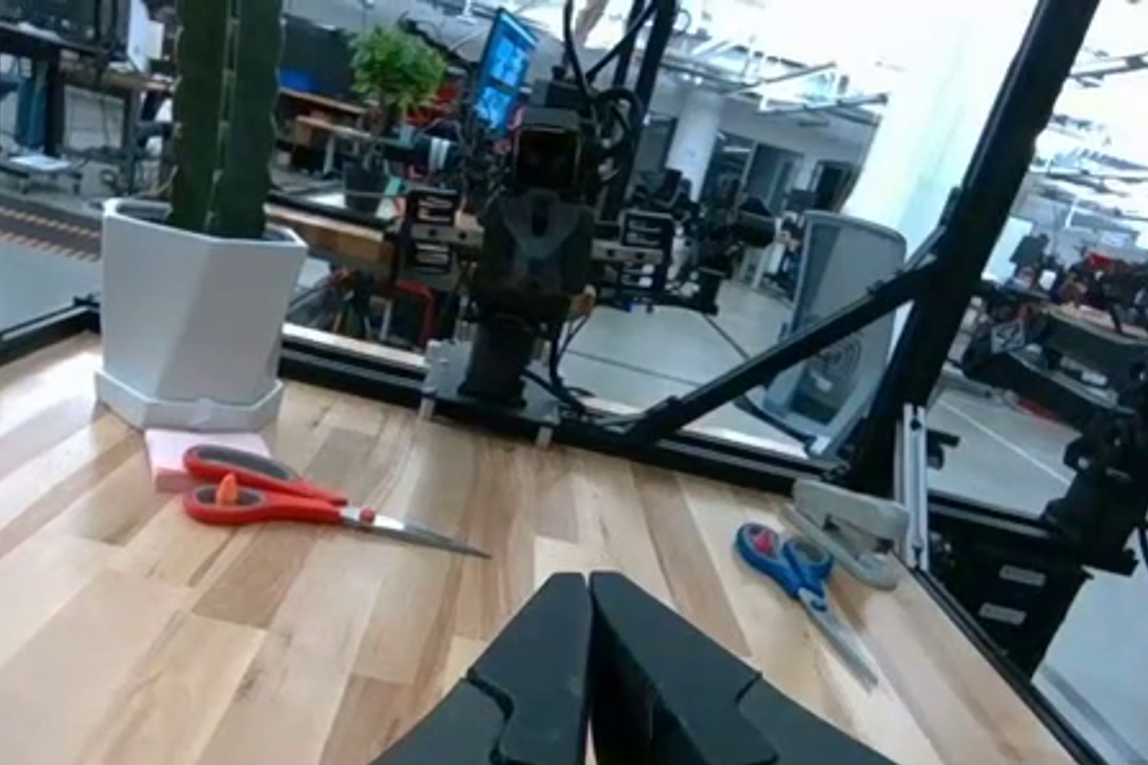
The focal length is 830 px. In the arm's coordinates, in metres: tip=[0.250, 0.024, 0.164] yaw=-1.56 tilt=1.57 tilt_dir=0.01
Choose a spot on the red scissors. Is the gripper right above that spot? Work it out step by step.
Red scissors: at (258, 491)
Going straight down, the gripper lands: below the picture
Gap right in the picture: about -0.140 m
Gap up in the picture: about 0.383 m
Picture right, in the arm's axes = (cos(yaw), sin(yaw)) = (cos(-1.56), sin(-1.56)) = (0.011, -1.000)
Picture up, in the arm's axes = (-sin(yaw), cos(yaw)) = (1.000, 0.011)
Move = gap right * picture right + gap up * picture up = -0.140 * (0.011, -1.000) + 0.383 * (1.000, 0.011) = (0.381, 0.144) m
Goal = tip + move = (0.250, 0.024) + (0.381, 0.144) = (0.631, 0.168) m
Distance to move = sqrt(0.381^2 + 0.144^2) = 0.407 m
Lined up (within 0.02 m)? 0.407 >= 0.02, so no
